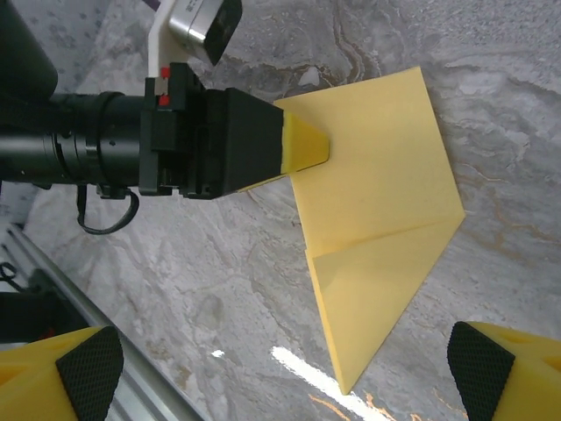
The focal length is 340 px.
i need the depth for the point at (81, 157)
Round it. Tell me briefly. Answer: Close to 19 centimeters.
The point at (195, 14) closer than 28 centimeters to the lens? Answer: yes
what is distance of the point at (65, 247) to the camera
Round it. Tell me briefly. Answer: 50 centimeters from the camera.
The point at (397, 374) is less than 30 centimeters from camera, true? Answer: yes
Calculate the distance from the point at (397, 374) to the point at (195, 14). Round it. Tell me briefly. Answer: Approximately 23 centimeters.
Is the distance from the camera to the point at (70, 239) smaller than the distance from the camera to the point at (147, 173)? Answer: no
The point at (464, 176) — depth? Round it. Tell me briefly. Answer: Roughly 20 centimeters.
